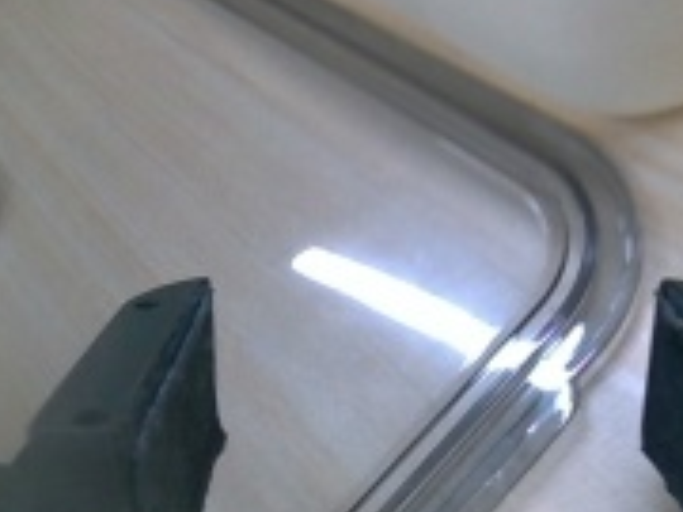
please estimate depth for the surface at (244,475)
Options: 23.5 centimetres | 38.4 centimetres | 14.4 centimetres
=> 14.4 centimetres
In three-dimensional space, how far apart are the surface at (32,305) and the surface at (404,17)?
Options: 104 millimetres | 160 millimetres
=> 104 millimetres
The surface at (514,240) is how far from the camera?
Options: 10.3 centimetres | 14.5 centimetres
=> 14.5 centimetres
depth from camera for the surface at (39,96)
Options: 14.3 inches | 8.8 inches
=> 8.8 inches
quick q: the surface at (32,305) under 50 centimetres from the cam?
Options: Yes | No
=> Yes
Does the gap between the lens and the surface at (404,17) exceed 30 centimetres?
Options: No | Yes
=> No
